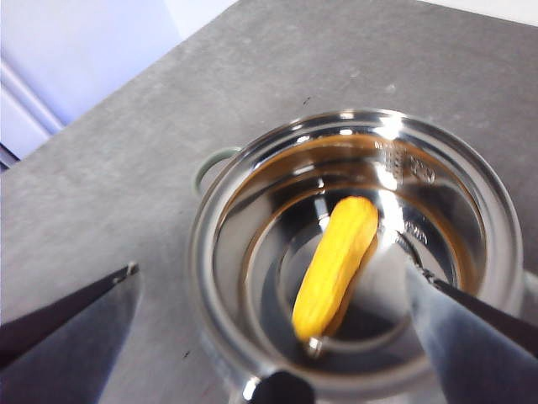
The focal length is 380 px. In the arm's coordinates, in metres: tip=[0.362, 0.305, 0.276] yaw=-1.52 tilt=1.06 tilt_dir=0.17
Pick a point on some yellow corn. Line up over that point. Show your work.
Yellow corn: pixel (336, 261)
Where the gripper would land: (315, 374)
Gap right in the image ≈ 0.020 m
Gap up in the image ≈ 0.095 m
Image right, in the arm's axes = (cos(yaw), sin(yaw)) = (cos(-1.52), sin(-1.52)) = (0.051, -0.999)
Image up, in the arm's axes = (-sin(yaw), cos(yaw)) = (0.999, 0.051)
Move = gap right × image right + gap up × image up = 0.020 × (0.051, -0.999) + 0.095 × (0.999, 0.051) = (0.096, -0.015) m
New position = tip + move = (0.362, 0.305) + (0.096, -0.015) = (0.458, 0.290) m
Distance to move = √(0.096² + (-0.015)²) = 0.097 m
Lined up before moving (within 0.02 m)? 0.097 ≥ 0.02, so no
